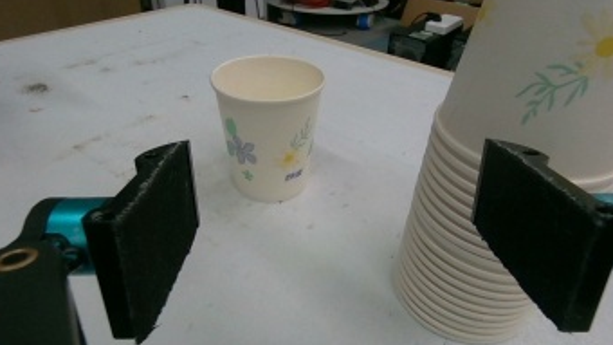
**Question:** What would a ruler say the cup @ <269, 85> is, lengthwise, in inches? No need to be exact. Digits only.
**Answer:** 4

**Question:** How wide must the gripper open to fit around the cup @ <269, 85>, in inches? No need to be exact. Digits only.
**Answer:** 2

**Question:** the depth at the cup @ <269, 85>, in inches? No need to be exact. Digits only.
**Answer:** 11

